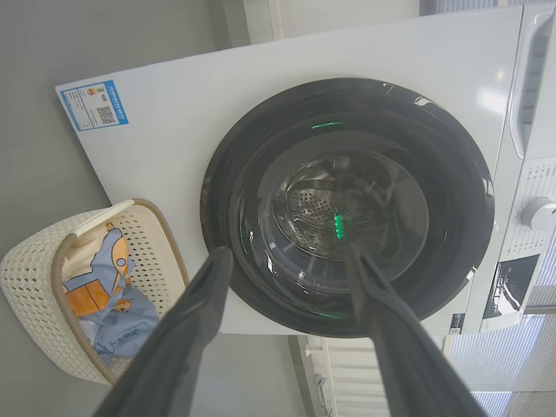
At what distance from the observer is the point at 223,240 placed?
0.523 metres

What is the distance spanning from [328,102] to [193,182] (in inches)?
10.61

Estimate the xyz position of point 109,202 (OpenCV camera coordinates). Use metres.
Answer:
(-0.340, -0.011, 0.595)

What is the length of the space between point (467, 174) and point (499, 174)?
0.212 feet

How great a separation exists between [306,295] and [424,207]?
0.898 ft

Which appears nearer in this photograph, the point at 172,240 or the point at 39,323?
the point at 39,323

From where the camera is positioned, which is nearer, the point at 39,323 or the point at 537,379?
the point at 39,323

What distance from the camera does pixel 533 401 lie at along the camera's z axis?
169.7 centimetres

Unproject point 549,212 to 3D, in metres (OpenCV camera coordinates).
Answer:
(0.422, 0.007, 0.412)

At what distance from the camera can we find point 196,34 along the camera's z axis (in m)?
0.922

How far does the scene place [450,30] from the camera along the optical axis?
334 mm

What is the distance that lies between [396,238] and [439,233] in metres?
0.074

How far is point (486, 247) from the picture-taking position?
0.441 metres

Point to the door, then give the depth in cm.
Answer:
[348,122], 40.4 cm

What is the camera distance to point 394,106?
0.369m

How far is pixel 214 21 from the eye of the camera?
100.2 centimetres

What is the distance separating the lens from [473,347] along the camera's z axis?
5.185ft

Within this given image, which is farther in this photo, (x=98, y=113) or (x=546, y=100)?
(x=98, y=113)
